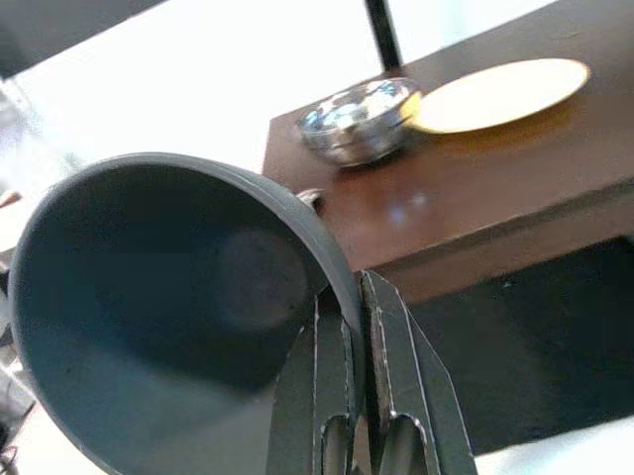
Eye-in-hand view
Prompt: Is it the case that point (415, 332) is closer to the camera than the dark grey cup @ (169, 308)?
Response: Yes

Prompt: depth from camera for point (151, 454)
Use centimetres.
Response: Approx. 10.8 centimetres

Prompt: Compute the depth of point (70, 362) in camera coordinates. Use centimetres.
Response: Approx. 10.7 centimetres

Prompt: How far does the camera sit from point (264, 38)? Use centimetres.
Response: Approx. 87.0 centimetres

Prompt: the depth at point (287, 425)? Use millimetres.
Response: Approx. 61 millimetres

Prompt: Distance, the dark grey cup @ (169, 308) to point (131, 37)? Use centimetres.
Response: Approx. 91.8 centimetres

